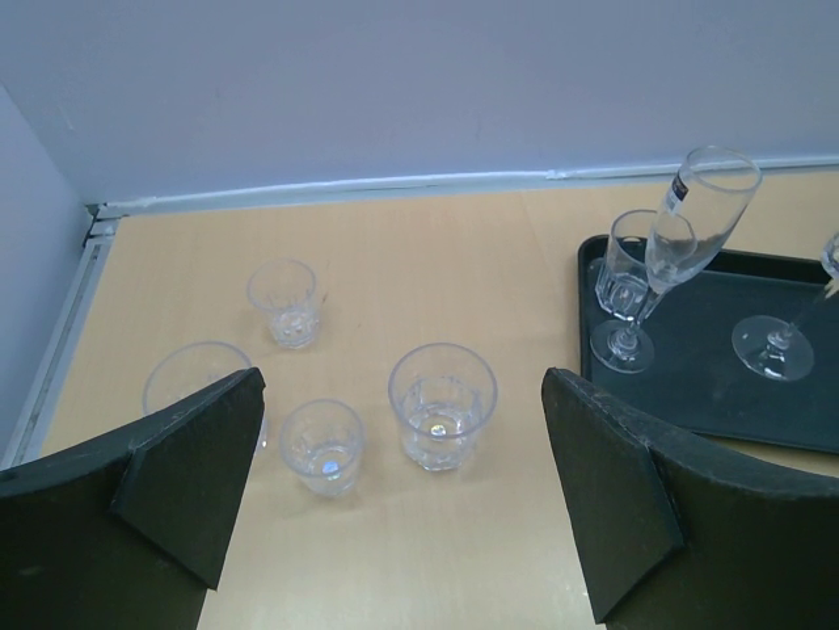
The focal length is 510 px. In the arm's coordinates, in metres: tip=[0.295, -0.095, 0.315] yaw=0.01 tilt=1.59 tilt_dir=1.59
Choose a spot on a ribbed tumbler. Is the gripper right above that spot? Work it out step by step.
Ribbed tumbler: pixel (441, 404)
Spot straight below the gripper: (410, 604)
Offset right in the picture ≈ 0.026 m
Offset up in the picture ≈ 0.163 m
Picture right, in the arm's axes = (cos(yaw), sin(yaw)) = (cos(0.01), sin(0.01)) = (1.000, 0.010)
Picture up, in the arm's axes = (-sin(yaw), cos(yaw)) = (-0.010, 1.000)
Move = offset right × picture right + offset up × picture up = 0.026 × (1.000, 0.010) + 0.163 × (-0.010, 1.000) = (0.024, 0.163) m
Target = tip + move = (0.295, -0.095) + (0.024, 0.163) = (0.319, 0.068) m
Length of the move = √(0.024² + 0.163²) = 0.165 m
Lined up (within 0.02 m)? 0.165 ≥ 0.02, so no
